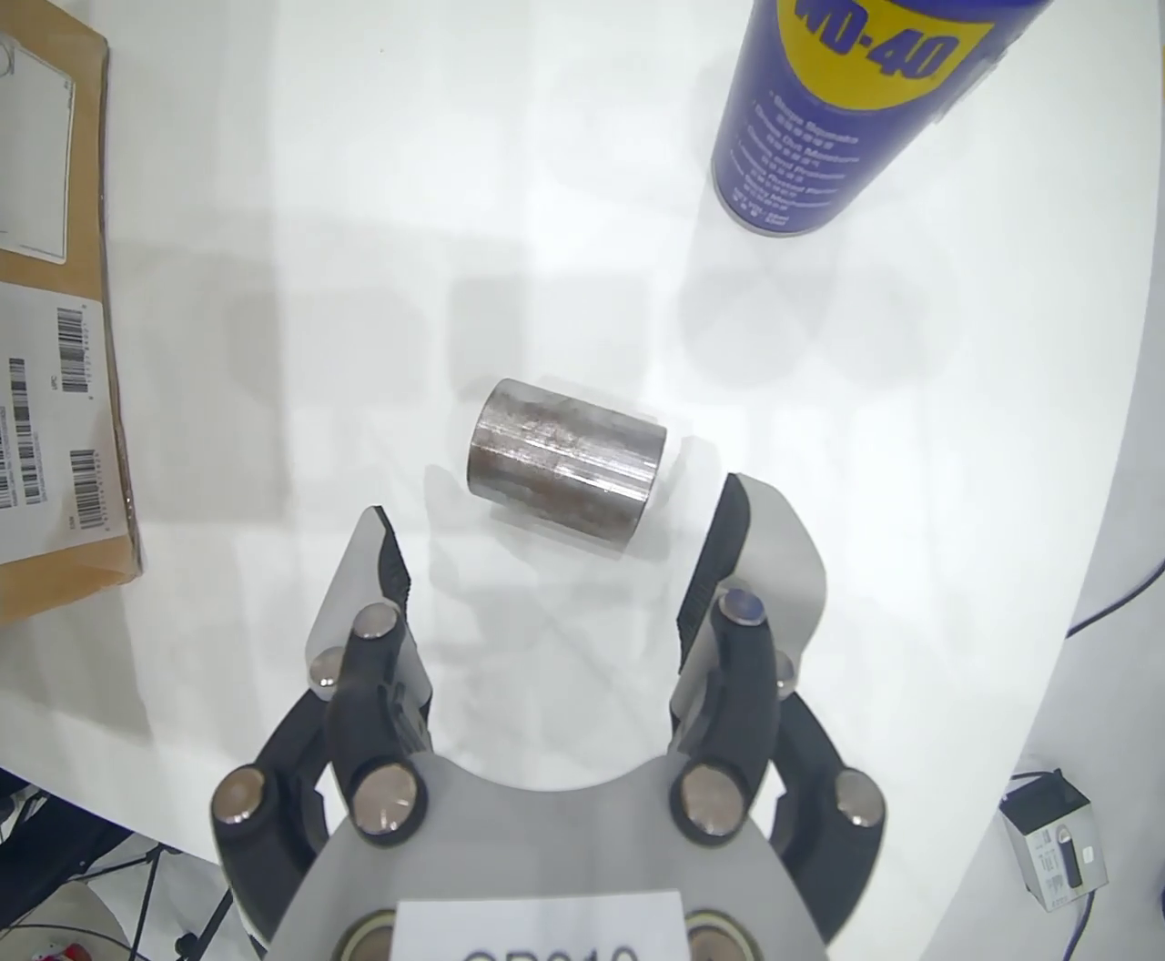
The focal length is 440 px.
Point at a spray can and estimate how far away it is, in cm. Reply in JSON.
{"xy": [848, 107], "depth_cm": 7.3}
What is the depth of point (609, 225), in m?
0.138
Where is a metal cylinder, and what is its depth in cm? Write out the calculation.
Location: (567, 475)
Edge pixels: (473, 430), (651, 491)
Size in the image = sqrt((651 - 473)**2 + (491 - 430)**2) = 188 px
Real size ~ 5.1 cm
Depth = focal length * real size / size in the image = 440 * 5.1 / 188 = 11.9 cm
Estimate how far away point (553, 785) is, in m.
0.177
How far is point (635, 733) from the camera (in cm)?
16.7
